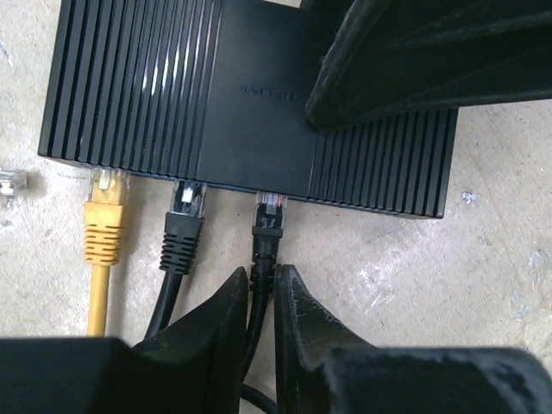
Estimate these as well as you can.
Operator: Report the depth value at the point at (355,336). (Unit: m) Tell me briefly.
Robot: In camera coordinates, the point at (355,336) has a depth of 0.086 m.
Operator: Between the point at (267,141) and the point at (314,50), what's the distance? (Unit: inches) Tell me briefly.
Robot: Measured in 3D, the distance from the point at (267,141) to the point at (314,50) is 1.4 in.
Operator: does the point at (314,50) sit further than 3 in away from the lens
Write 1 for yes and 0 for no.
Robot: 1
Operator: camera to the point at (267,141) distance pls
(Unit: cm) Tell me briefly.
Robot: In this image, the depth of the point at (267,141) is roughly 12.6 cm.
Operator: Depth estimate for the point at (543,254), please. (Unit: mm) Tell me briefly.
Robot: In camera coordinates, the point at (543,254) has a depth of 166 mm.
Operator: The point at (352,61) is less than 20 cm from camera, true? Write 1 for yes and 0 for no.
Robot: 1
